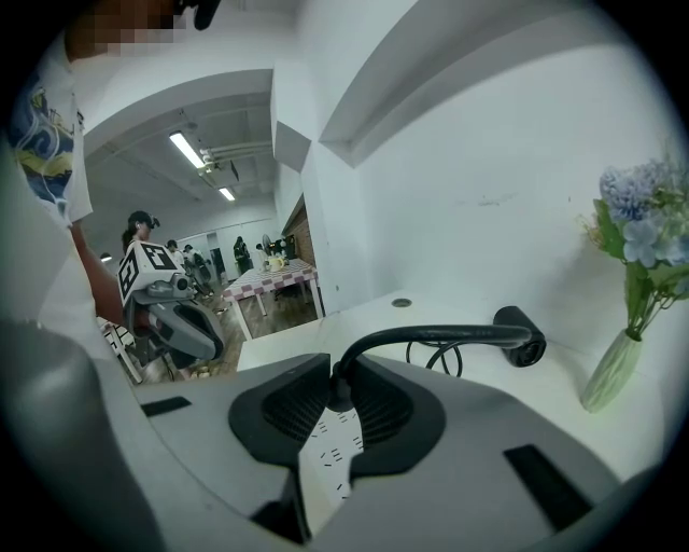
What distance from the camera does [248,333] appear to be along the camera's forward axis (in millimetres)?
1339

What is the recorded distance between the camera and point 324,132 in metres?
0.600

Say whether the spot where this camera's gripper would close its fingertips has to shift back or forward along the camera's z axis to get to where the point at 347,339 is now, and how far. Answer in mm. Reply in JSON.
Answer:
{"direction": "forward", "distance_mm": 295}

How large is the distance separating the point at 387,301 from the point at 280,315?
221.3 cm

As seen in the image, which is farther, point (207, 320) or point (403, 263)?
point (403, 263)

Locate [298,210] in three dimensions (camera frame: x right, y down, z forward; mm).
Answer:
(-642, -878, 2145)

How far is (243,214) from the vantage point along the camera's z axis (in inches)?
182.74

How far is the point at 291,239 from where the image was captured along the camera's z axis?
3299 mm

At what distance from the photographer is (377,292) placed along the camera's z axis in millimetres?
856

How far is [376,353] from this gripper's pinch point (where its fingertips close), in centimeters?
26.9

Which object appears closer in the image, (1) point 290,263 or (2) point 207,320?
(2) point 207,320

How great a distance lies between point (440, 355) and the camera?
27.0 cm

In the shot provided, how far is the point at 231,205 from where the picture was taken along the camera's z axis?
4457 mm

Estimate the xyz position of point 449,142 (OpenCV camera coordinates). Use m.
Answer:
(0.275, -0.343, 0.314)

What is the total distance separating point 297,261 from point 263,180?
3873 millimetres

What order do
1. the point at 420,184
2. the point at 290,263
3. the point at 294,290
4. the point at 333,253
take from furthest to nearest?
the point at 294,290, the point at 290,263, the point at 333,253, the point at 420,184

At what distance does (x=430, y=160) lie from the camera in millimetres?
385

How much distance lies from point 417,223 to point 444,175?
176 millimetres

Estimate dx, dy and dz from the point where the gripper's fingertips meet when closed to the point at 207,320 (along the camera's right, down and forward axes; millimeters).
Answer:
(-183, 12, 75)

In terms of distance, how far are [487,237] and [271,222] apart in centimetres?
559.6

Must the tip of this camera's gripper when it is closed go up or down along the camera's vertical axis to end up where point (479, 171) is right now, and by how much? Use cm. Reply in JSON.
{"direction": "up", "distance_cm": 29.0}

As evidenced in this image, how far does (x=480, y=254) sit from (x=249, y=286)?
1489mm

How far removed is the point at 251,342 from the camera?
1.437ft

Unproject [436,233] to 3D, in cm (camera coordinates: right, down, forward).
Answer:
(27.6, -12.1, 44.5)

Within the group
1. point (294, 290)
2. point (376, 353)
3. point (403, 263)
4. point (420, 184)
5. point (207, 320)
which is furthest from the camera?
point (294, 290)

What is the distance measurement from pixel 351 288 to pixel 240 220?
17.747 ft

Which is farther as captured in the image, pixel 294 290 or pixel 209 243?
pixel 209 243
